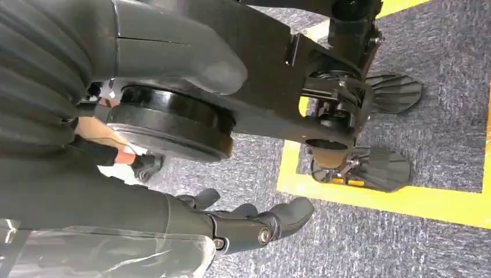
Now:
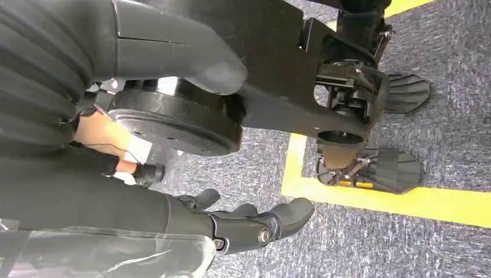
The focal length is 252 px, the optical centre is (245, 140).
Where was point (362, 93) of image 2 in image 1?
[345, 105]
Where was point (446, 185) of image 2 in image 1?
[433, 184]
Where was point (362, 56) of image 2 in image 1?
[348, 68]
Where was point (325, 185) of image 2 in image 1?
[318, 182]
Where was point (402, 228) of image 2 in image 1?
[390, 225]
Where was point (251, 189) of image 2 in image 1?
[248, 184]
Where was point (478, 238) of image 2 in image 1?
[461, 235]
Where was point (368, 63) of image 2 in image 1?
[353, 75]
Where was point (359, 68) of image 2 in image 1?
[343, 81]
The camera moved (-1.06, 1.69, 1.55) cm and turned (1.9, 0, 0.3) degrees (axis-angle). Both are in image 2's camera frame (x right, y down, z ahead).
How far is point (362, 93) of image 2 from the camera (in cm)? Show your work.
Same point in image 1: (345, 105)
Lens distortion: small
With the camera's turn undone = (345, 105) rotated by (-1.9, 0, -0.3) degrees = (344, 113)
Disparity in y = 113 − 93 = 20 px
Pixels from centre = 113 − 140 = -27 px
Depth = (focal length × move down − pixels from centre × move ahead) ÷ disparity = (252 × 1.69 − (-27) × 1.55) ÷ 20 = (425.88 − (-41.85)) ÷ 20 = 467.73 ÷ 20 = 23.4 cm
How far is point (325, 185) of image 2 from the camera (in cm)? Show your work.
Same point in image 1: (318, 182)
Lens distortion: small
With the camera's turn undone = (318, 182) rotated by (-1.9, 0, -0.3) degrees = (319, 190)
Disparity in x = 319 − 325 = -6 px, too small to triangulate
Estimated depth ≈ 66.4 cm
